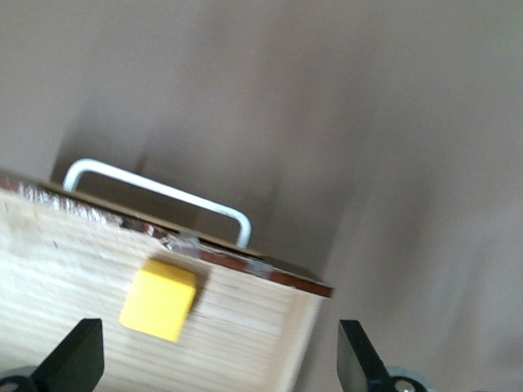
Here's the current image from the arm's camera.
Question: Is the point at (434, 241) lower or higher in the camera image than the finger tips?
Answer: The point at (434, 241) is higher in the camera image.

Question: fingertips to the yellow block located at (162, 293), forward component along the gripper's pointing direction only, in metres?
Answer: The approach-axis offset between the TCP and the yellow block located at (162, 293) is 0.173 m.

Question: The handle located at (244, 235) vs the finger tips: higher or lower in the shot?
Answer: The handle located at (244, 235) is higher in the shot.

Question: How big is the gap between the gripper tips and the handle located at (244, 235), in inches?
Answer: The distance separating the handle located at (244, 235) from the fingertips is 8.9 in.

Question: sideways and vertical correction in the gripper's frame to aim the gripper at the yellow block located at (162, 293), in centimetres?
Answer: The alignment correction needed for the yellow block located at (162, 293) in the gripper frame is 6.2 cm to the left and 5.1 cm down.

